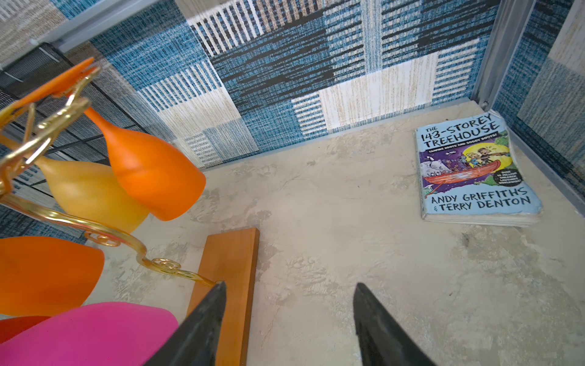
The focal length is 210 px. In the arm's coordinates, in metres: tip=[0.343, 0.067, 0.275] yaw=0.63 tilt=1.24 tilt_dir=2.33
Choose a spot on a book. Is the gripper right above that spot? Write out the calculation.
Book: pixel (474, 171)
Where the gripper would land: (356, 357)
Offset right in the image: about 0.234 m
Offset up in the image: about 0.213 m
Image right, in the arm's axes = (cos(yaw), sin(yaw)) = (cos(0.63), sin(0.63)) = (0.808, 0.589)
Image up, in the arm's axes = (-sin(yaw), cos(yaw)) = (-0.589, 0.808)
Move = offset right * image right + offset up * image up = 0.234 * (0.808, 0.589) + 0.213 * (-0.589, 0.808) = (0.064, 0.310) m
Goal = tip + move = (0.343, 0.067) + (0.064, 0.310) = (0.407, 0.377) m
Distance to move = sqrt(0.064^2 + 0.310^2) = 0.317 m
Lined up (within 0.02 m)? 0.317 >= 0.02, so no
